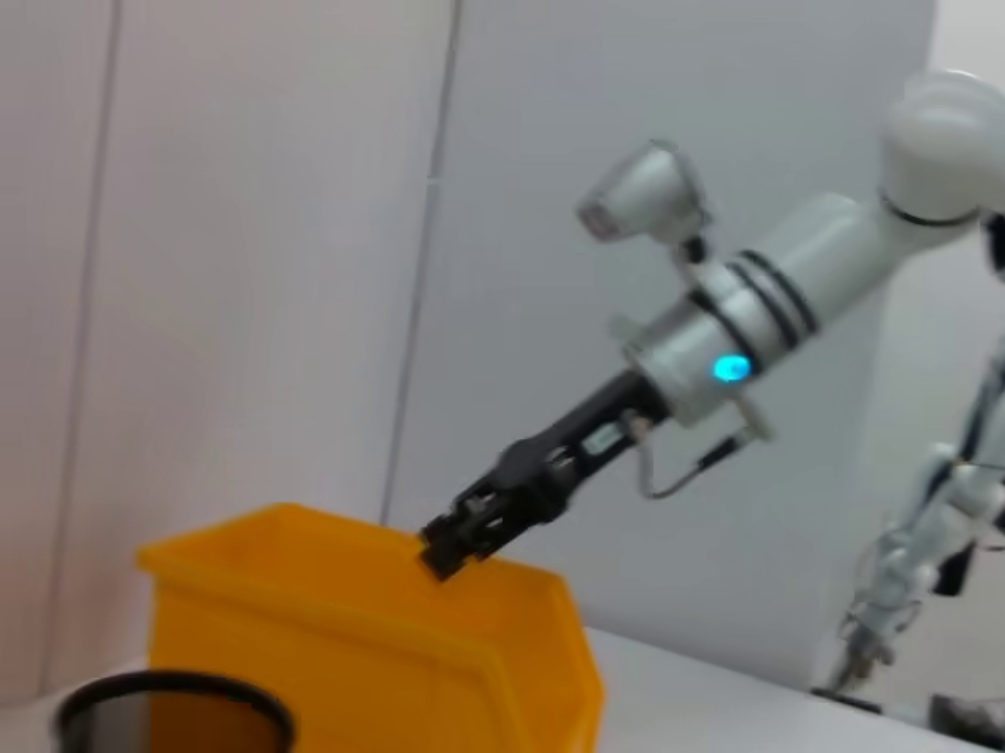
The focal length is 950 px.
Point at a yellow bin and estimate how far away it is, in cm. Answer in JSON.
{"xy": [302, 603], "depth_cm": 43.9}
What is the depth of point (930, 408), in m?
2.139
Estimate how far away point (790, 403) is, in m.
0.795
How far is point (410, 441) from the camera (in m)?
0.903
